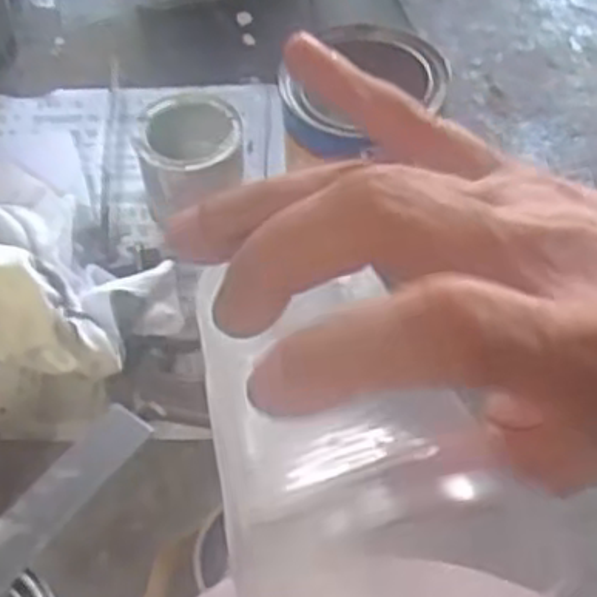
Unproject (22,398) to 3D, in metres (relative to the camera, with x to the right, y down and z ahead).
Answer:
(-0.180, 0.065, 0.649)

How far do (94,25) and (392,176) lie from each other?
2.352 feet

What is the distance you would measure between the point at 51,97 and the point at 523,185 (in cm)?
62.8

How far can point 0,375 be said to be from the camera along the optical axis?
25.54 inches

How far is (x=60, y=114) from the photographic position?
0.796 metres

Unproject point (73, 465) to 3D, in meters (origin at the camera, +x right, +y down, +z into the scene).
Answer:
(-0.102, 0.075, 0.453)

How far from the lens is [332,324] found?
0.662 feet

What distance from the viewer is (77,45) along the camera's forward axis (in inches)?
33.22

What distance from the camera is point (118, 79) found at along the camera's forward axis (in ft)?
2.697

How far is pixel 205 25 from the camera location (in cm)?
86.2

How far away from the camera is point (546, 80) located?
0.829 meters

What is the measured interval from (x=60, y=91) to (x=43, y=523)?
0.467 m

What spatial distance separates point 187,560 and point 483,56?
498 millimetres

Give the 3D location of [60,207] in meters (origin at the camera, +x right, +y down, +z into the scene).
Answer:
(-0.165, -0.063, 0.690)

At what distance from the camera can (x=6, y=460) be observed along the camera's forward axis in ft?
2.010

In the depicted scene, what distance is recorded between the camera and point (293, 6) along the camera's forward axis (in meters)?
0.846
